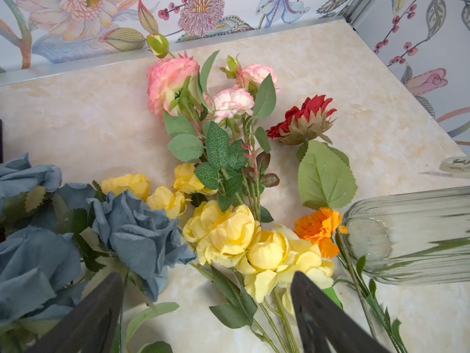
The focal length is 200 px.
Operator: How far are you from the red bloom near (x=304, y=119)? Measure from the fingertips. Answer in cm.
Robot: Approximately 23 cm.
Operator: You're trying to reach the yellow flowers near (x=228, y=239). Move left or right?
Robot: Right.
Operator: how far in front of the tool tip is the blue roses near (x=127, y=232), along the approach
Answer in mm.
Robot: Approximately 42 mm.
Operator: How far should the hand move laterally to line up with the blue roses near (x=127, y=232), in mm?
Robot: Left by 56 mm.
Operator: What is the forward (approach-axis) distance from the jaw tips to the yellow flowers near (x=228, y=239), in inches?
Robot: Approximately 3 in.
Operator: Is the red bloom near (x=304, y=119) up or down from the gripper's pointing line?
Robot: Up.
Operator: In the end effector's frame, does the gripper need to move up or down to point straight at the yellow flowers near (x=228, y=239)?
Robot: Down.
